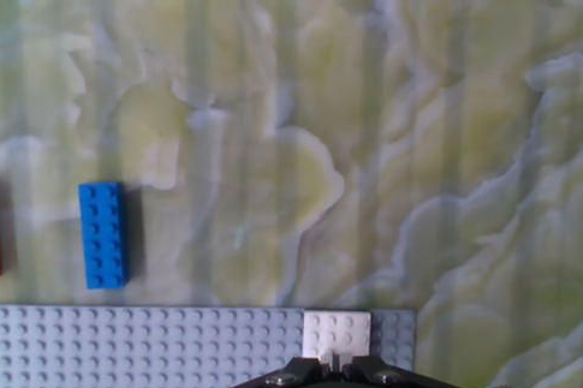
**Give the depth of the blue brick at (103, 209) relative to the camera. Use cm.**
24

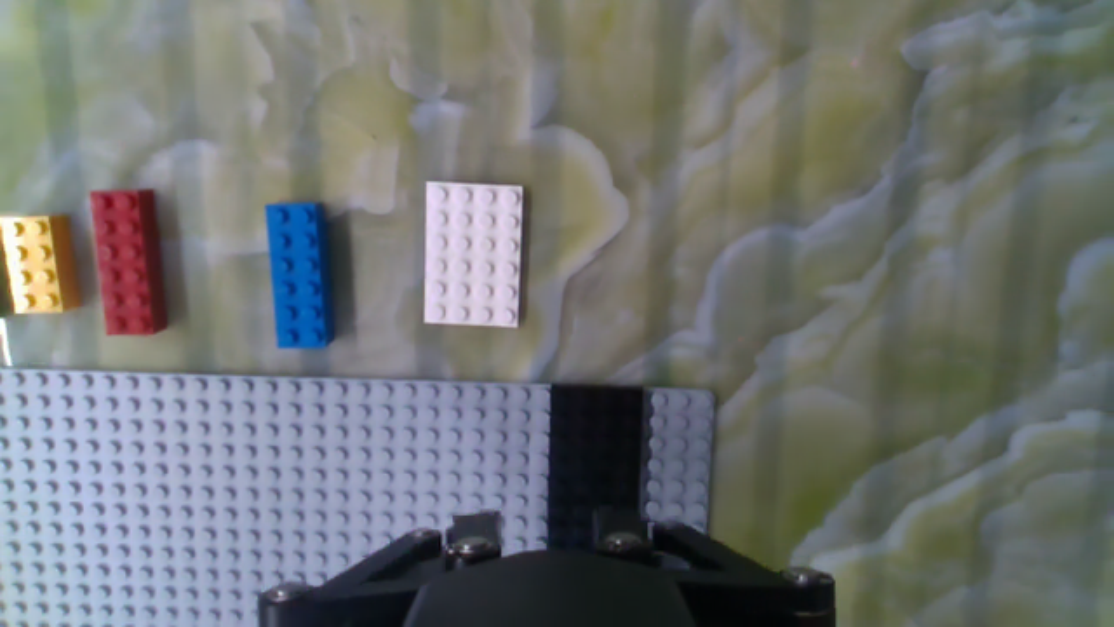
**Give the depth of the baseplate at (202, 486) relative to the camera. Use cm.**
28

